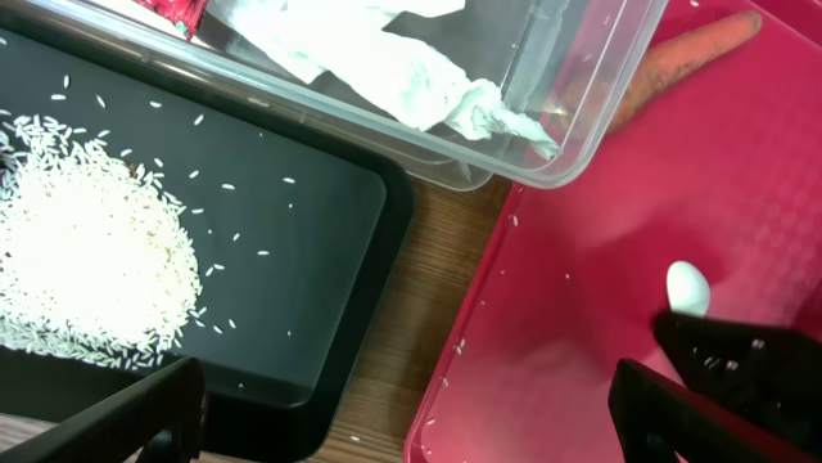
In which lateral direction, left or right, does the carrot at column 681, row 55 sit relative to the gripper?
right
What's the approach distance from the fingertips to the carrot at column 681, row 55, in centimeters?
19.6 centimeters
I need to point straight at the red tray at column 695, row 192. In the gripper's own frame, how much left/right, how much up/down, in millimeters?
right by 202 millimeters, down by 31 millimeters
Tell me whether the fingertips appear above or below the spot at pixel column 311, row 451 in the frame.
above
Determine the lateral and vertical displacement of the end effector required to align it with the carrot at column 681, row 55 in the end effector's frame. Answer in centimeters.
right by 16.0 centimeters, up by 5.9 centimeters
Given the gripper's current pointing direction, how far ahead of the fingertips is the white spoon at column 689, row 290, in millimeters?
190 millimeters
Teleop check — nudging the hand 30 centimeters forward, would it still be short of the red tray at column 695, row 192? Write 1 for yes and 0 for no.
0
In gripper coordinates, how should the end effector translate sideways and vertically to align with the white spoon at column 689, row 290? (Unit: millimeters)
right by 209 millimeters, down by 103 millimeters
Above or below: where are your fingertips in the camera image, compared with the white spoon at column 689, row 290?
below
